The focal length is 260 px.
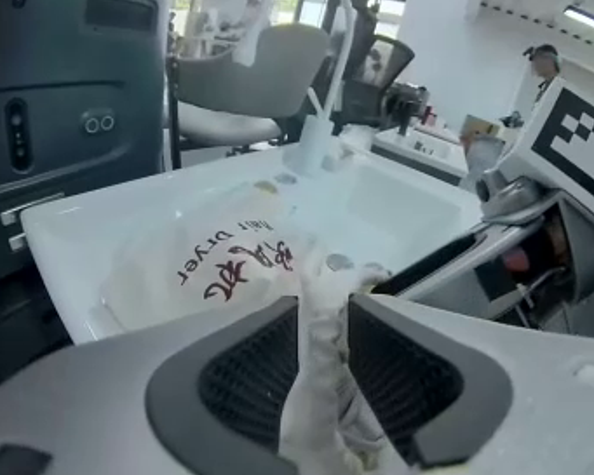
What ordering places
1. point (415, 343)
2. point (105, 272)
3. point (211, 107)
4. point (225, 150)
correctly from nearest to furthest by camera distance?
point (415, 343), point (105, 272), point (211, 107), point (225, 150)

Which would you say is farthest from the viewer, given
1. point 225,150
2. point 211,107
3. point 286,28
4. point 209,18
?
point 209,18

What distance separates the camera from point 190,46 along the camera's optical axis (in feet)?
12.984

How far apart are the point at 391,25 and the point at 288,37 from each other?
487.2 cm

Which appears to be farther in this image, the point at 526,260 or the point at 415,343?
the point at 526,260

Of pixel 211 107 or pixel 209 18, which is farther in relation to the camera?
pixel 209 18

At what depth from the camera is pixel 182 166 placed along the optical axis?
728mm

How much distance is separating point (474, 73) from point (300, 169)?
15.566ft

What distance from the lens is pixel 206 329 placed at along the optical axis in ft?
0.280

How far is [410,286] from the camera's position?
145 mm

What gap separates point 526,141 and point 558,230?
0.157 ft

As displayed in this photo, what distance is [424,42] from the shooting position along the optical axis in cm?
333.4

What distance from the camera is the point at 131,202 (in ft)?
0.921

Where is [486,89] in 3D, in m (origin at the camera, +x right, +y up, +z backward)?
(3.210, 2.329, -3.263)

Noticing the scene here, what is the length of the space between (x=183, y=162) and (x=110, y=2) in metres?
0.526

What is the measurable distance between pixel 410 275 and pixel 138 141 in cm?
46.1

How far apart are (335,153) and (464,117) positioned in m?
4.575

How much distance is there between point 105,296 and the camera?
0.647 ft

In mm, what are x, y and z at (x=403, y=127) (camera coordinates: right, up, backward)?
(553, 553, -1210)

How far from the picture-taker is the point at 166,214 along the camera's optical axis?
0.291 meters

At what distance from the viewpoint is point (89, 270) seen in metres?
0.208

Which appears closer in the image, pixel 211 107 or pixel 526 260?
pixel 526 260

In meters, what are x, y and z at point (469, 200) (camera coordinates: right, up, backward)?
(0.416, 0.070, -0.560)
